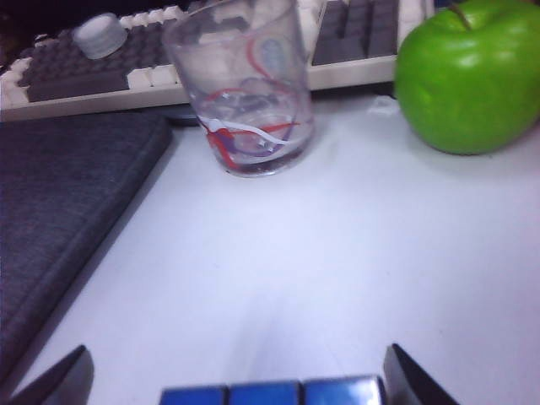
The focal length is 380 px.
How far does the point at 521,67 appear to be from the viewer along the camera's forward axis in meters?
0.181

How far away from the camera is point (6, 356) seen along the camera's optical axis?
0.177m

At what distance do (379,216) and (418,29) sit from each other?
0.106m

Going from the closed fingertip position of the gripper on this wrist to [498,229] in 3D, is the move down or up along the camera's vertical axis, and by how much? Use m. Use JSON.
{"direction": "up", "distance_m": 0.024}

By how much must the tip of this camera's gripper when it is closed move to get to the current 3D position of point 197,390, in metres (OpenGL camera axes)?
(-0.011, -0.011, -0.003)

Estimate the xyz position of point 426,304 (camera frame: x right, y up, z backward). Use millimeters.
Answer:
(64, -44, -164)

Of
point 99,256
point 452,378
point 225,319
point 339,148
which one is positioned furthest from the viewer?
point 339,148

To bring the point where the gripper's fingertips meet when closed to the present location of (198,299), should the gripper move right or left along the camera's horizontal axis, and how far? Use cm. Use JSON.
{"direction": "left", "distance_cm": 2.9}

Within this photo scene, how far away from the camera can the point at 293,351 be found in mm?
161

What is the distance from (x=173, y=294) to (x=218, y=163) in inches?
4.32

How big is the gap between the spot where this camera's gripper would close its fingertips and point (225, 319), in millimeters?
88

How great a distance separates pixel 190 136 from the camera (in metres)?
0.316

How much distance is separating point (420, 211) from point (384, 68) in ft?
0.363

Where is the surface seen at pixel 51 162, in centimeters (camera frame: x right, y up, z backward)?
(-16.5, 2.9, -28.5)

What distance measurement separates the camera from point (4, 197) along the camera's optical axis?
26.5 centimetres

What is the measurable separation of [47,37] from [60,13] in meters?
0.043

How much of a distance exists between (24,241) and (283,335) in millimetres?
163

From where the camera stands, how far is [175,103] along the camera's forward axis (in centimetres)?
32.0

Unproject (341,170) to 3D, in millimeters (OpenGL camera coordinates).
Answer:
(42, 20, -242)

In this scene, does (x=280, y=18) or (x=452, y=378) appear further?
(x=280, y=18)

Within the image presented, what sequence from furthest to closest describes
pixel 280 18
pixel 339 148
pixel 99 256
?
1. pixel 339 148
2. pixel 99 256
3. pixel 280 18

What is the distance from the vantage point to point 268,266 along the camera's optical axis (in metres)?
0.198

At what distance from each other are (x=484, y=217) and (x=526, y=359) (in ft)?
0.236

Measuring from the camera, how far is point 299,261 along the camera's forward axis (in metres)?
0.195

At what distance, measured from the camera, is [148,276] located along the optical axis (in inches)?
8.34

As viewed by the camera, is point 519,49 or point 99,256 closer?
point 519,49
